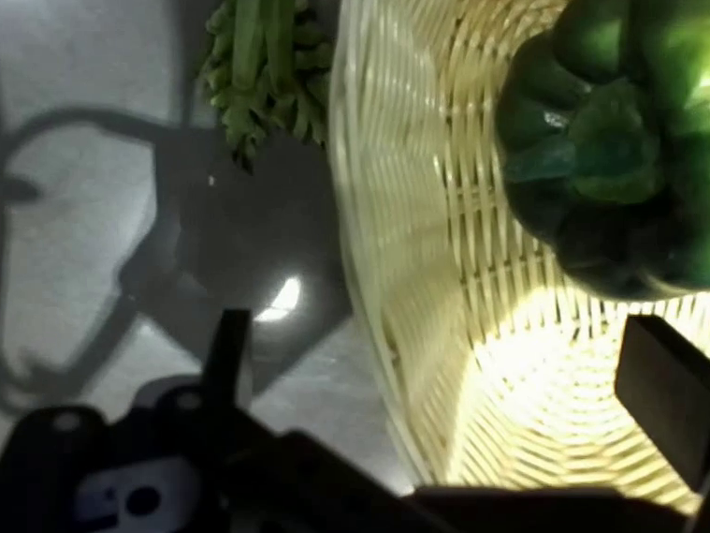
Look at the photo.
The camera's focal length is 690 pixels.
Pixel 141,103 appears at a camera distance of 25.1 cm.
Between pixel 485,173 and pixel 627,80, the nearer to the camera turns out to be pixel 627,80.
In this photo, of pixel 471,314 and pixel 293,294, the one closer to the camera is pixel 471,314.
